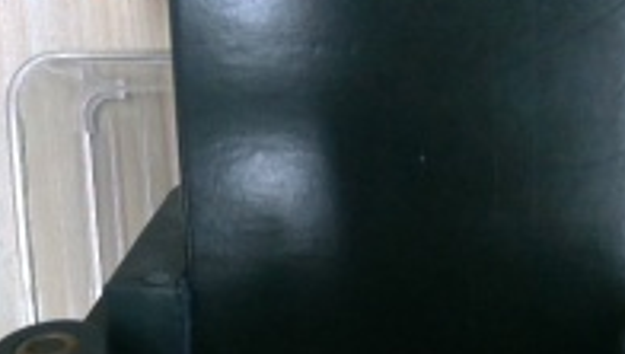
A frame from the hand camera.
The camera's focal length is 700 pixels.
> how far between the surface at (x=55, y=352) and the surface at (x=46, y=288)
Roughly is fine.
About 17 cm, straight-line.
> Estimate the distance between the camera and the surface at (x=365, y=23). Roughly is fine.
Around 7 cm.
> depth of the surface at (x=269, y=74)
Roughly is fine.
The surface at (x=269, y=74) sits about 7 cm away.
> The surface at (x=212, y=49) closer than the surface at (x=30, y=138)? True or false?
True
